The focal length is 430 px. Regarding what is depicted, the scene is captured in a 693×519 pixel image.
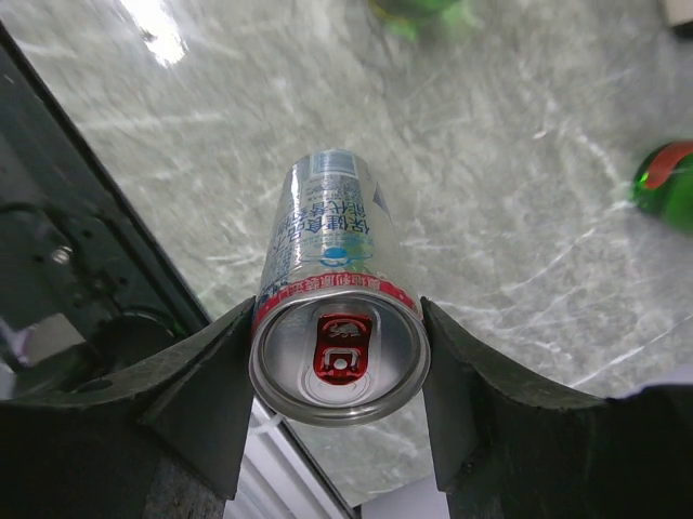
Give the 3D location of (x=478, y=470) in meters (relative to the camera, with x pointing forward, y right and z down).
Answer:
(0.074, 0.022, 0.038)

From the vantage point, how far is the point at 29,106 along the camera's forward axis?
10.48 inches

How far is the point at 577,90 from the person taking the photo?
0.291 metres

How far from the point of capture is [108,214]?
0.966ft

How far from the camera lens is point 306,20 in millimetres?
263

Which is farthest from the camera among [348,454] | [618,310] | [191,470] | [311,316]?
[348,454]

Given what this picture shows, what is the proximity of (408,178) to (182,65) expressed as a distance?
0.543 ft

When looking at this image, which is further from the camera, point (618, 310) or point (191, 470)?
point (618, 310)

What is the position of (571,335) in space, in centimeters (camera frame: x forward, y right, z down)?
(36.5, 18.7, 6.8)

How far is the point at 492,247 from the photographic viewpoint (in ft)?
1.078

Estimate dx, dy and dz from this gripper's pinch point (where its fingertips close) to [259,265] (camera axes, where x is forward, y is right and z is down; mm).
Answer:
(169, -66, -12)

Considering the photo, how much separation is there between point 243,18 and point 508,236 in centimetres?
23.7

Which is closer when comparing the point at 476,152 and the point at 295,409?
the point at 295,409

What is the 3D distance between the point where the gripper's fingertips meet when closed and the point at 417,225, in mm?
181

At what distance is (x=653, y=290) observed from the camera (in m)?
0.355

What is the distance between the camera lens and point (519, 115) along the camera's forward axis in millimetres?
294

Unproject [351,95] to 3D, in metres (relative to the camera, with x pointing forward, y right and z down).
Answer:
(0.281, -0.002, -0.107)

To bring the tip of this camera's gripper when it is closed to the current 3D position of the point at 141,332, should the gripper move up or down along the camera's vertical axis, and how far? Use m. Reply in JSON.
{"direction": "down", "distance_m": 0.034}

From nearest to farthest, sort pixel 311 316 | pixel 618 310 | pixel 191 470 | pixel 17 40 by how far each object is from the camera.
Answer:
pixel 191 470 < pixel 311 316 < pixel 17 40 < pixel 618 310

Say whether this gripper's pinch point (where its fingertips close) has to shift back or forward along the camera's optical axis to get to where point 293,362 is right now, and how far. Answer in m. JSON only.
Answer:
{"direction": "back", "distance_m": 0.039}

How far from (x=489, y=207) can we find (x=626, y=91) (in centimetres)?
12.1

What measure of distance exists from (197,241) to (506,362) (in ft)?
0.868

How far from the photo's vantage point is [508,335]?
359 millimetres

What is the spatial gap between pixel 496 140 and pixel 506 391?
0.263 meters

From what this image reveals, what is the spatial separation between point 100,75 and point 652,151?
0.384 m

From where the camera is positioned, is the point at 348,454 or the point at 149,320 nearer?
the point at 149,320

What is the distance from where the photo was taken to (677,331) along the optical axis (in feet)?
1.223
